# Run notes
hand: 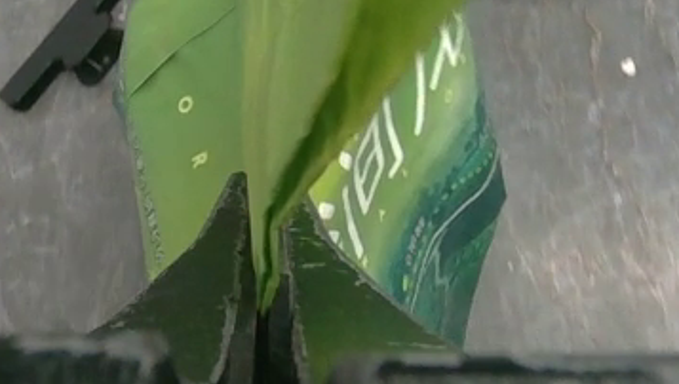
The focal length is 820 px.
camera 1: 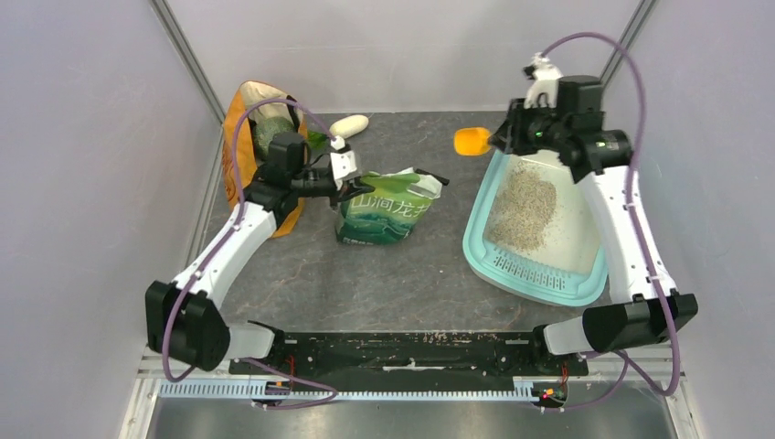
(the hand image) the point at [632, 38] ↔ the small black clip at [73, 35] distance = 11 inches
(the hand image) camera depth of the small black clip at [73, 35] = 17 inches
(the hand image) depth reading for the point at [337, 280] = 4 inches
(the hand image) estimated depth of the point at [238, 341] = 3 inches
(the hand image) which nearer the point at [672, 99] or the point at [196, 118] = the point at [196, 118]
